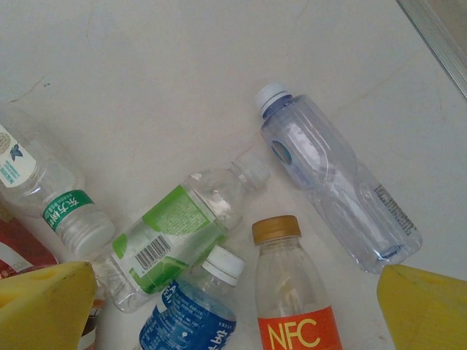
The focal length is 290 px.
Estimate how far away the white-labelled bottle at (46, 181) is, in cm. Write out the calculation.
True size ≈ 6.2 cm
Edge pixels: (20, 210), (69, 158)
Size in pixels = sqrt((69 - 20)^2 + (210 - 158)^2) = 71 px
Distance from the camera = focal length * true size / size in pixels = 290 * 6.2 / 71 = 25.3 cm
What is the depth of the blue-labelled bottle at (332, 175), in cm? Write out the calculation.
True size ≈ 5.1 cm
Edge pixels: (306, 196), (356, 157)
Size in pixels = sqrt((356 - 306)^2 + (196 - 157)^2) = 63 px
Distance from the camera = focal length * true size / size in pixels = 290 * 5.1 / 63 = 23.5 cm
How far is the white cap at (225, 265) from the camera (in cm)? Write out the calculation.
True size ≈ 2.8 cm
Edge pixels: (209, 256), (239, 274)
Size in pixels = sqrt((239 - 209)^2 + (274 - 256)^2) = 35 px
Distance from the camera = focal length * true size / size in pixels = 290 * 2.8 / 35 = 23.2 cm
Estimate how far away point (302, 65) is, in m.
0.309
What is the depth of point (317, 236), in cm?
26.5
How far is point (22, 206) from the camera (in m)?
0.244
